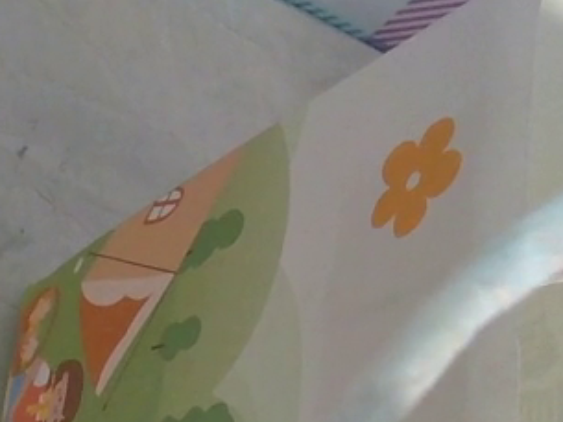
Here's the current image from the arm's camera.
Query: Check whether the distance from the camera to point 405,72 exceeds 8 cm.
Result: yep
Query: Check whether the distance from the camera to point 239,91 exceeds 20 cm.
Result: yep
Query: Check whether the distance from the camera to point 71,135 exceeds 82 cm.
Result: nope
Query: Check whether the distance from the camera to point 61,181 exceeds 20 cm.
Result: yep
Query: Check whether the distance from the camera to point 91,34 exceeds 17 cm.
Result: yep
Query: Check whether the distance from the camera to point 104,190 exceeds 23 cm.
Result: yep
